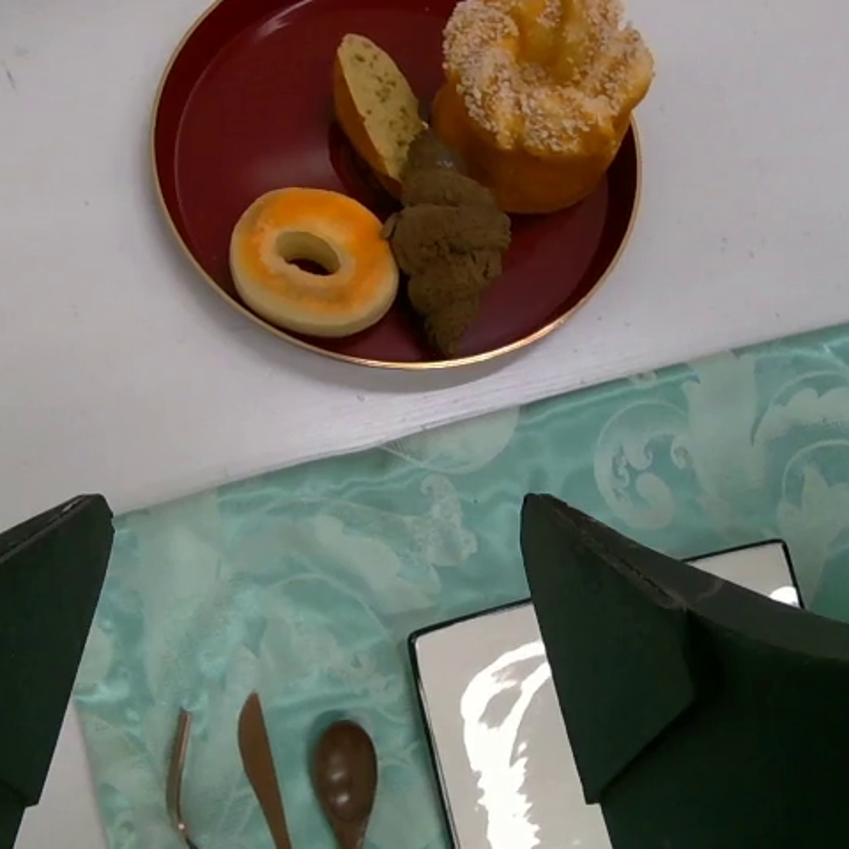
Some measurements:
### How much do the fingers need to go left or right to get in line with the red plate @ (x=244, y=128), in centimetres?
Left 5.2 centimeters.

### left or right to line up w/ the green placemat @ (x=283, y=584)?
Left.

### Please say distance from gripper finger tip until the bread @ (x=374, y=98). I need it in centimetres.
~33.9 centimeters.

### Looking down the gripper's axis, how far ahead of the tips is the red plate, in centimetres?
~35.1 centimeters.

### Is the spoon @ (x=345, y=777) at a distance of less than 10 centimeters from the tips of the gripper fingers? Return a boolean.
False

### how far ahead along the gripper direction is the green placemat
I need it in centimetres.
~8.8 centimeters.

